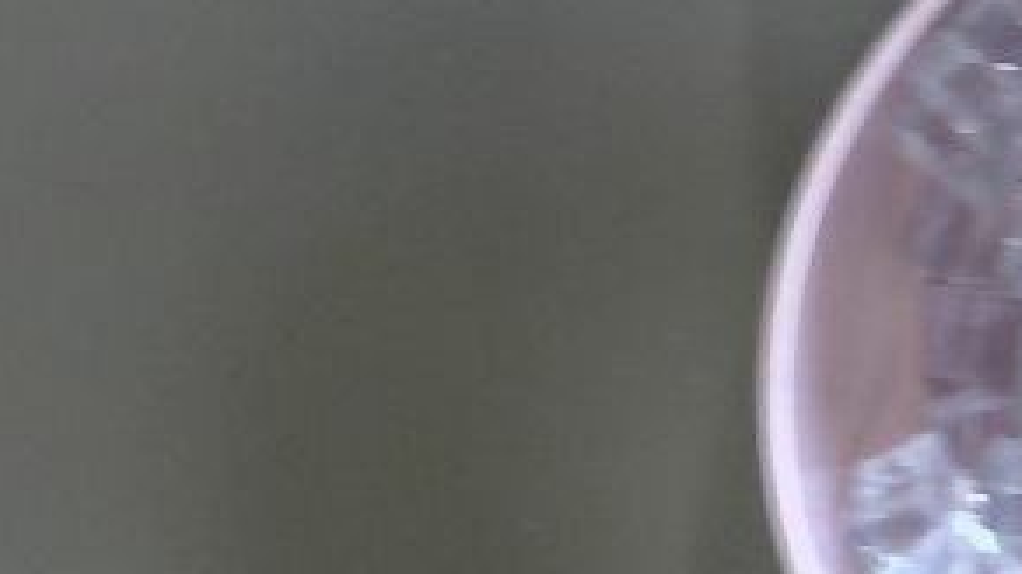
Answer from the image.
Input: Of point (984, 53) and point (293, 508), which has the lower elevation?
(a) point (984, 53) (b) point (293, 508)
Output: b
